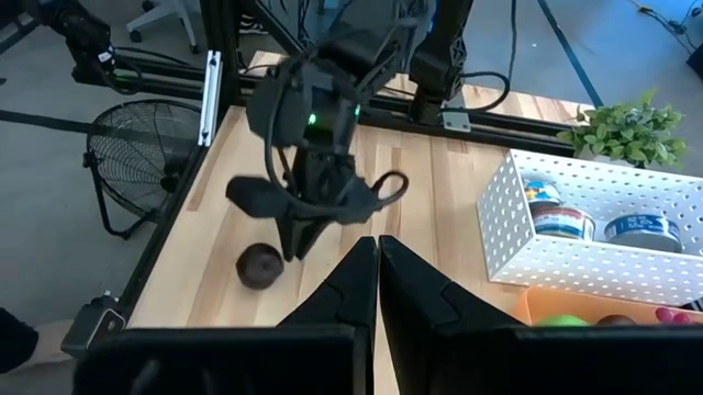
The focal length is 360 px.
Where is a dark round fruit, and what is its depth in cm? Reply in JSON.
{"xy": [259, 262], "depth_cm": 42.5}
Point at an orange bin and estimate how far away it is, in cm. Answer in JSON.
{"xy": [543, 302], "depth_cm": 43.6}
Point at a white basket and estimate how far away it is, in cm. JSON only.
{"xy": [597, 268], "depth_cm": 44.3}
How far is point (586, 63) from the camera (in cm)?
272.4
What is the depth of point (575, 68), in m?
2.662
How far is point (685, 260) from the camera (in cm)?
41.4
